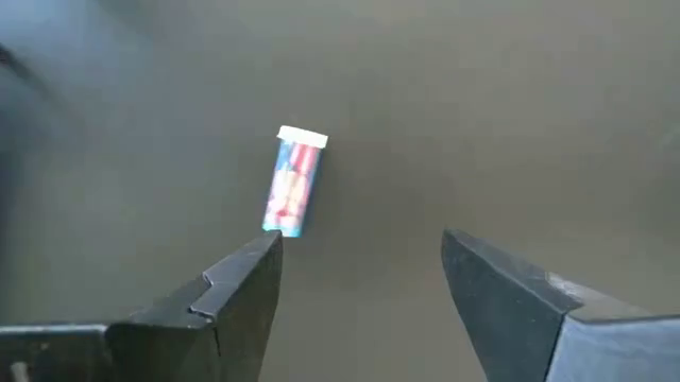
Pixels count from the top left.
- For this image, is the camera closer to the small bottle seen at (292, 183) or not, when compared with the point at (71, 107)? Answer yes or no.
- yes
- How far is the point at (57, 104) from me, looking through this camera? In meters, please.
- The camera is 0.24 meters from the point at (57, 104).
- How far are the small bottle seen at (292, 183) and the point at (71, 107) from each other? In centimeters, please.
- Approximately 17 centimeters.
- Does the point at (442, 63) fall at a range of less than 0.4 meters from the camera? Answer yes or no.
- yes
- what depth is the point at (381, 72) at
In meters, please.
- It's about 0.22 meters away.
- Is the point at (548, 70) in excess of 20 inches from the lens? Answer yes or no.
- no
